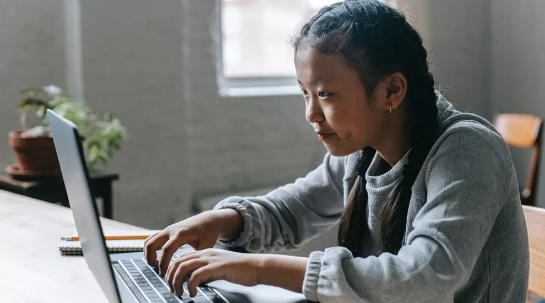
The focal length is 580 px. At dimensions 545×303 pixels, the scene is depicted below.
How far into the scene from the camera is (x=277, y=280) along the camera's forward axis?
793mm

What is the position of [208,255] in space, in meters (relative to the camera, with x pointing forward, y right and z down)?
(0.83, -0.09, 0.15)

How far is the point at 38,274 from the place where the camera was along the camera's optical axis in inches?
38.8

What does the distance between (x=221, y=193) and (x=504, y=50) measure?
176 centimetres

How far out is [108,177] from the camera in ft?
6.73

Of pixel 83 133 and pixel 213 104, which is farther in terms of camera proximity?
pixel 213 104

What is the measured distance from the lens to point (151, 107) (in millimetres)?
2400

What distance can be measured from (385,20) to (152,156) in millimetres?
1720

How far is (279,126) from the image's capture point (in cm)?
286

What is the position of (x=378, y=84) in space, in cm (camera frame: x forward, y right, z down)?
(88, 16, -10)

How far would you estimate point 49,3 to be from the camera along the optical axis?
221 centimetres

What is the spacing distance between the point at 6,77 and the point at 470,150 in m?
1.84

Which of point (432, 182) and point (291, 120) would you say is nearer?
point (432, 182)

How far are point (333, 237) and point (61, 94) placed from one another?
1527 mm

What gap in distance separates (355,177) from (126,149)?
1.48m

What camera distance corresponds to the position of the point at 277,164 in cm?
289

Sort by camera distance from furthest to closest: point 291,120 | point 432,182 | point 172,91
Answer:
point 291,120 → point 172,91 → point 432,182

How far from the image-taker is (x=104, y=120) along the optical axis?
89.7 inches

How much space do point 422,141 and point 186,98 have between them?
172 centimetres

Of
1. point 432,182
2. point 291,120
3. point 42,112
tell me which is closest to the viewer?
point 432,182

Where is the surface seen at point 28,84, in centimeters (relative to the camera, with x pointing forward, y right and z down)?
(218, -92, -25)

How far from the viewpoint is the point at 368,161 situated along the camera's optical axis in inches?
42.1

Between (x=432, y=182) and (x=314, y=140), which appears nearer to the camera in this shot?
(x=432, y=182)
